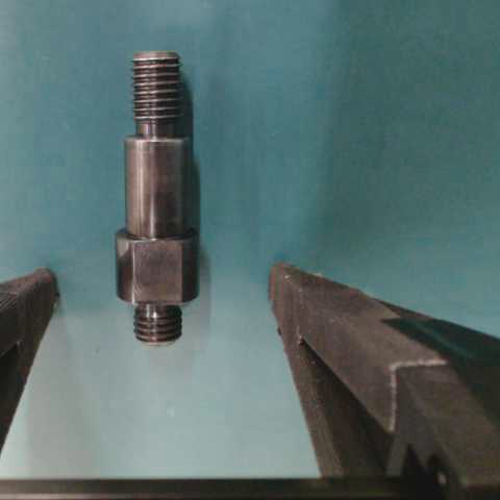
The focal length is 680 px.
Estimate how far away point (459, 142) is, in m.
0.16
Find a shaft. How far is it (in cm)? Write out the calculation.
Location: (158, 198)
Edges: (157, 51), (157, 342)
Size in pixels = 342 - 51 = 291 px
Actual size ~ 6.6 cm
Depth = focal length * actual size / size in pixels = 680 * 6.6 / 291 = 15.4 cm
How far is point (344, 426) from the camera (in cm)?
12.4
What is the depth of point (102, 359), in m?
0.17
